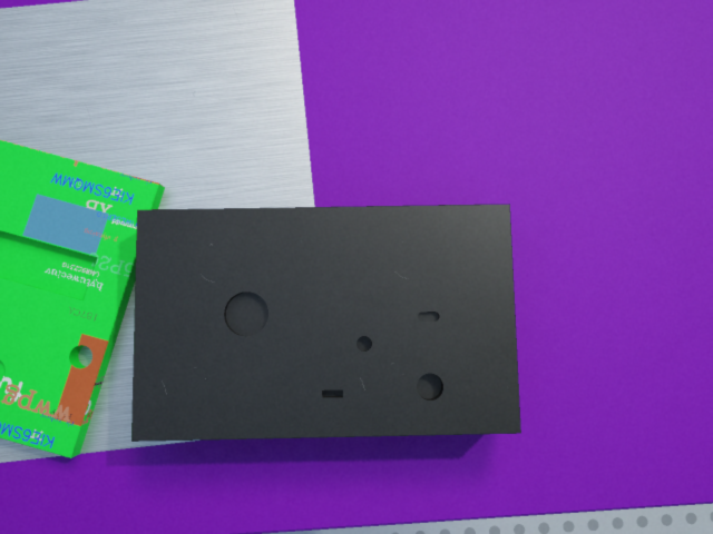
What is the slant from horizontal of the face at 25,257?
0°
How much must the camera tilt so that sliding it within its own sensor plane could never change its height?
6°
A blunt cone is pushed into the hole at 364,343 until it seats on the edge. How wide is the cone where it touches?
0.3 in
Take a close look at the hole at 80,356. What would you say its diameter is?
0.6 in
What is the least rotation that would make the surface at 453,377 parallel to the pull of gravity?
90°
